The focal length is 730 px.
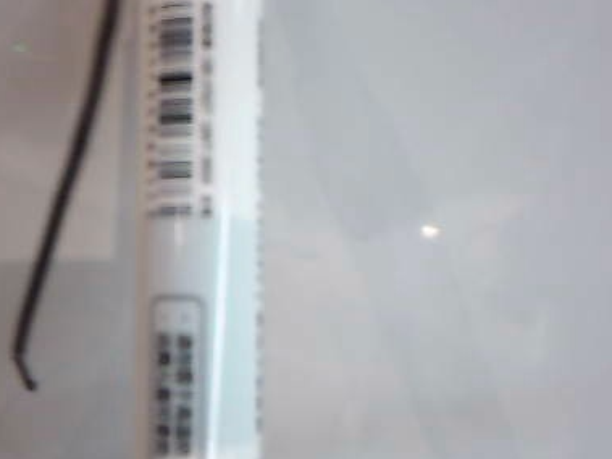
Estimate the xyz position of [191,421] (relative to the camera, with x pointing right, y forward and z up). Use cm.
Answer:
(-1.2, 7.7, -2.0)

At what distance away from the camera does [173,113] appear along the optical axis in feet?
0.255

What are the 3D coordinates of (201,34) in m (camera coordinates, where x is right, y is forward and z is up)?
(-0.011, 0.078, 0.020)

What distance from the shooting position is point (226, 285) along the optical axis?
78 millimetres

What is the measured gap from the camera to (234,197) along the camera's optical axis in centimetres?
8.1

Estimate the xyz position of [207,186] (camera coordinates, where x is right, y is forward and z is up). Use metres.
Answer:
(-0.011, 0.078, 0.005)

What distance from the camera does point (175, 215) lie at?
7.8 cm

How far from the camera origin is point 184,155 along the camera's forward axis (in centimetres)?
7.8

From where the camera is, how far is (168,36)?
0.078 meters

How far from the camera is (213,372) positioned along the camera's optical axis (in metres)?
0.077

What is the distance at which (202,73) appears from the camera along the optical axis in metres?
0.078

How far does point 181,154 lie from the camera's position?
0.255ft
